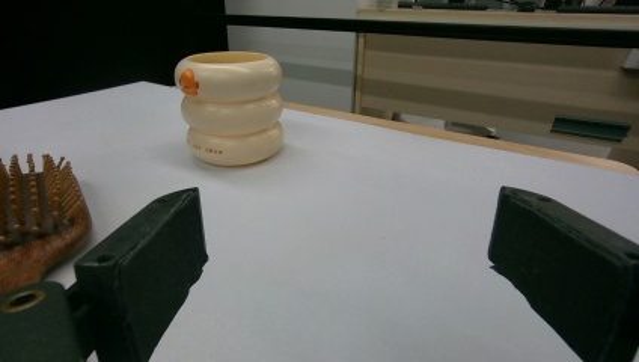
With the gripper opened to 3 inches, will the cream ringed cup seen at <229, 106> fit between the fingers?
No

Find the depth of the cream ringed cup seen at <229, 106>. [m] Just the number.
0.301

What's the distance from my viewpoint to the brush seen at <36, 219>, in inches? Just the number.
8.3

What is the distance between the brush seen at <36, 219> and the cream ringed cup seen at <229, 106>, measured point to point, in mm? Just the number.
164

